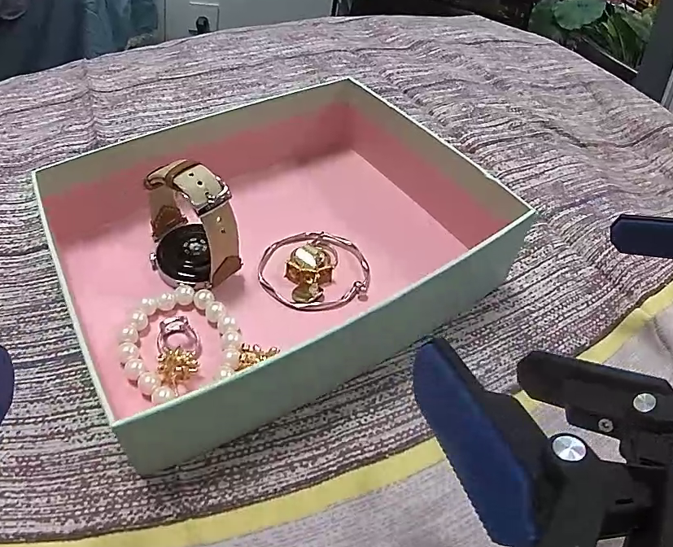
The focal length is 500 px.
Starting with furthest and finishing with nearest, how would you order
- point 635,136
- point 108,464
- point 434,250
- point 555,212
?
point 635,136, point 555,212, point 434,250, point 108,464

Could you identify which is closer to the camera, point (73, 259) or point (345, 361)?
point (345, 361)

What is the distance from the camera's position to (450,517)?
0.570ft

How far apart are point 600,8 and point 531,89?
76.34 inches

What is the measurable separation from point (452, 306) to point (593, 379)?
0.097 metres

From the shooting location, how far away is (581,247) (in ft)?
0.926

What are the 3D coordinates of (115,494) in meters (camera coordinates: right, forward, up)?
(-0.077, 0.162, -0.086)

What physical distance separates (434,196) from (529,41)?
37.1cm

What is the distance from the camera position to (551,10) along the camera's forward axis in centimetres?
197.1

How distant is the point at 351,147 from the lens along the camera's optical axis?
1.060 feet

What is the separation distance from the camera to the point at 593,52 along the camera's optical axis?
1.919 meters

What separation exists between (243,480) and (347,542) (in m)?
0.046

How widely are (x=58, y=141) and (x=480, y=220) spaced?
27.6cm

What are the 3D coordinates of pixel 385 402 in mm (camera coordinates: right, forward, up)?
(22, 207, -54)

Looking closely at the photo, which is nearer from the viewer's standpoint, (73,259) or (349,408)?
(349,408)

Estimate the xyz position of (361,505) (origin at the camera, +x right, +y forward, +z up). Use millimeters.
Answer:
(14, 174, -86)

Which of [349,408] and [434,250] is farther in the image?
[434,250]

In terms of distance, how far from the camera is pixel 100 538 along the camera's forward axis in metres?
0.149

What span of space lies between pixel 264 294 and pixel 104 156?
106 mm

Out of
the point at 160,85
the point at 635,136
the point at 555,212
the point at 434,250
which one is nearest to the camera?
the point at 434,250

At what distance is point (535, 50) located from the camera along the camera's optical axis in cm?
50.1

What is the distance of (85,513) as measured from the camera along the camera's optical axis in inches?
6.07

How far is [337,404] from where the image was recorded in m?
0.204
